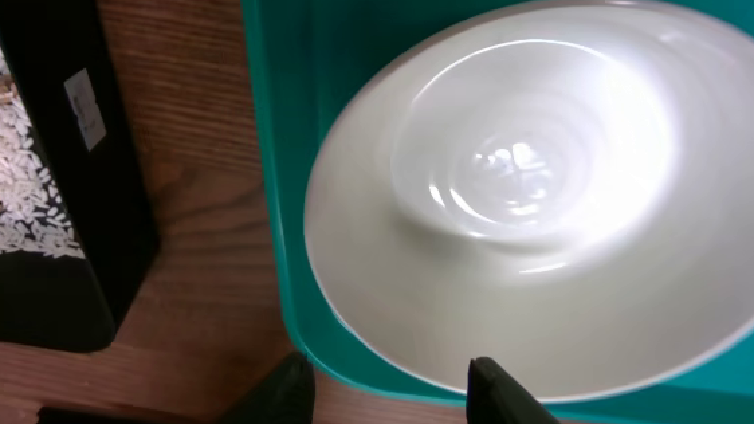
left or right of the jaws: the teal tray located at x=332, y=24
1: left 2: right
1
Compute the left/right, up/down and forward/back components of the move to the bowl located at x=561, y=205, in the hand frame.
1: 5.6 centimeters to the right; 1.4 centimeters up; 5.8 centimeters forward 2: 5.6 centimeters to the left; 1.4 centimeters up; 5.8 centimeters forward
1
Up-down offset from the TCP line to the teal tray located at x=332, y=24, per the wrist camera?
1: 6.7 centimeters up 2: 6.7 centimeters down
1
Distance the end effector must still advance to come level with the teal tray located at x=332, y=24?
1: 11.4 centimeters 2: 7.1 centimeters 3: 18.3 centimeters 4: 4.4 centimeters
2
